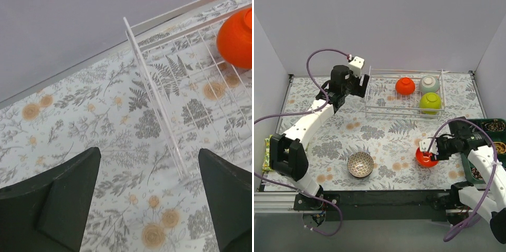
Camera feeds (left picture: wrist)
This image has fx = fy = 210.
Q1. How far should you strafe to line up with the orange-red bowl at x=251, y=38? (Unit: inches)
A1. Something like 6.2 inches to the right.

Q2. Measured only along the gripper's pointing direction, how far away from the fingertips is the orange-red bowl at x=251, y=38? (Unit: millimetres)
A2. Estimated 235 millimetres.

